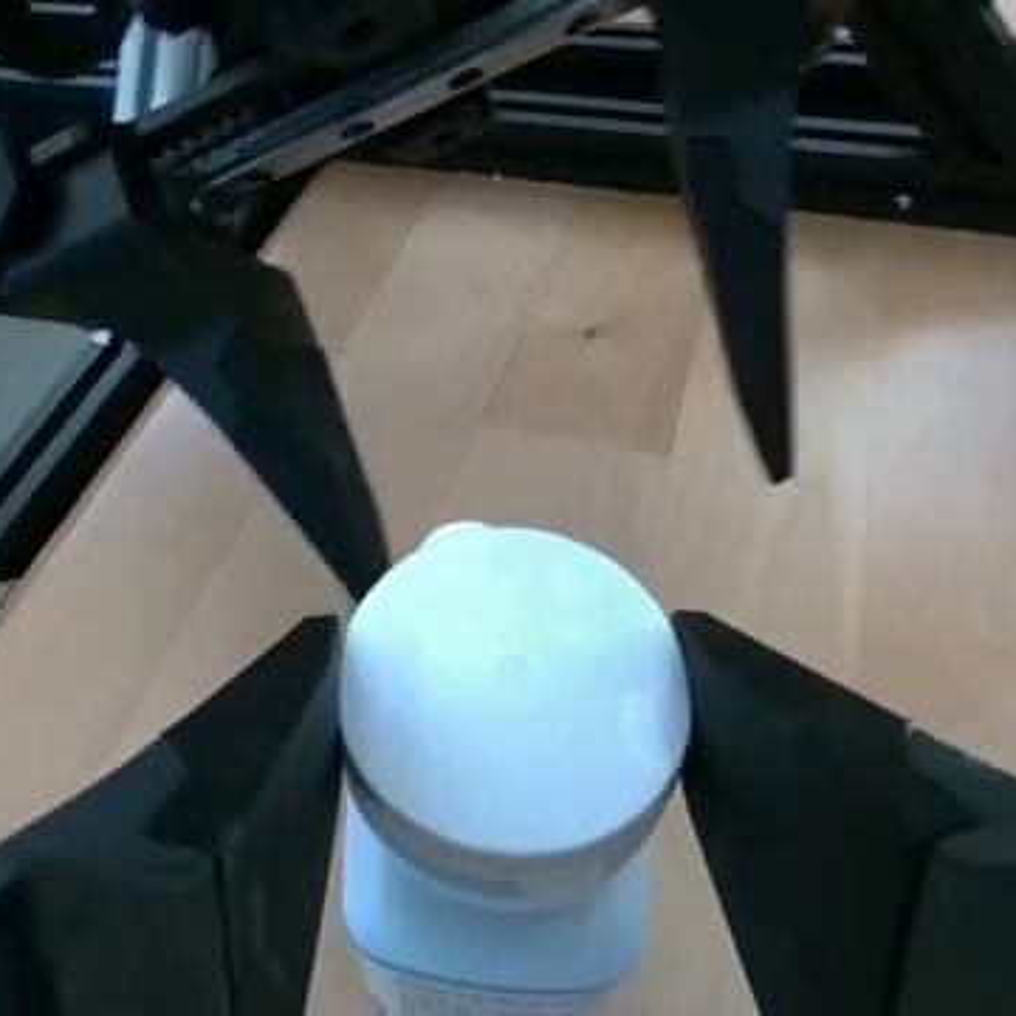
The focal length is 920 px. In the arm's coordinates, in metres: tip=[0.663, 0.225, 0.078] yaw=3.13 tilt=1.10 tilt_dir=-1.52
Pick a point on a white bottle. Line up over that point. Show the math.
White bottle: at (515, 681)
Going straight down, the gripper lands at: (520, 662)
Offset right in the image: about 0.000 m
Offset up in the image: about -0.007 m
Image right, in the arm's axes = (cos(yaw), sin(yaw)) = (cos(3.13), sin(3.13)) = (-1.000, 0.012)
Image up, in the arm's axes = (-sin(yaw), cos(yaw)) = (-0.012, -1.000)
Move = offset right * image right + offset up * image up = 0.000 * (-1.000, 0.012) + (-0.007) * (-0.012, -1.000) = (0.000, 0.007) m
Goal = tip + move = (0.663, 0.225) + (0.000, 0.007) = (0.663, 0.232) m
Length of the move = sqrt(0.000^2 + 0.007^2) = 0.007 m
Lined up before the move (within 0.02 m)? 0.007 < 0.02, so yes
